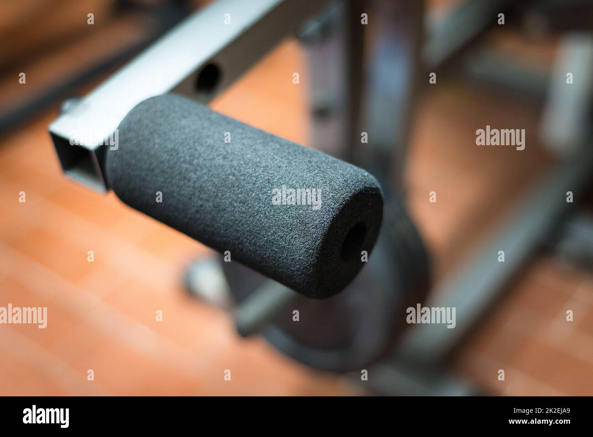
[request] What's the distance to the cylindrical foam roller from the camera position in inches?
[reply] Around 22.3 inches.
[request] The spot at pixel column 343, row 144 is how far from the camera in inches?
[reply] About 33.1 inches.
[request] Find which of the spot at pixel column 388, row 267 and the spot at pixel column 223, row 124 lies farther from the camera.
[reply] The spot at pixel column 388, row 267 sits farther back.
